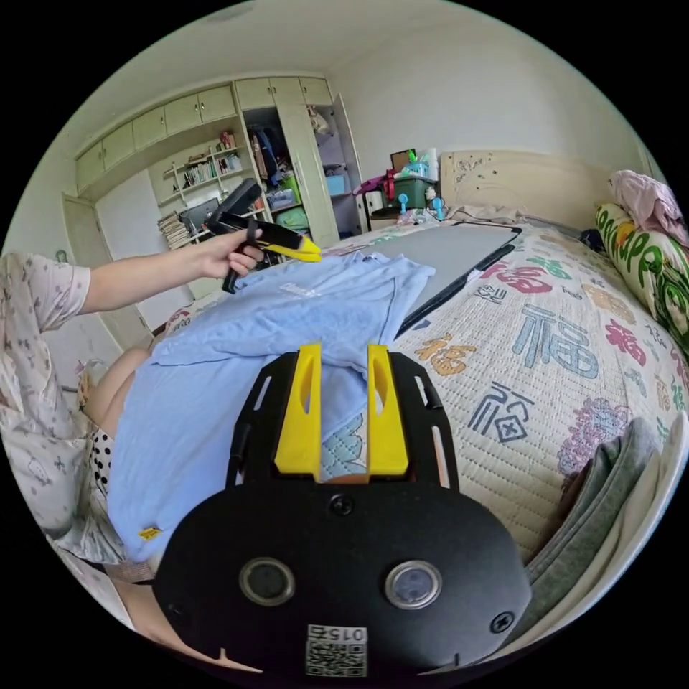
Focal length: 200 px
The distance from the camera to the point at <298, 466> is 6.1 centimetres.
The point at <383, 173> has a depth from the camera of 251.7 centimetres.
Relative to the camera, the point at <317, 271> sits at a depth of 82.1 centimetres.
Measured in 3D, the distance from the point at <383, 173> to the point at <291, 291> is 337.4 centimetres.
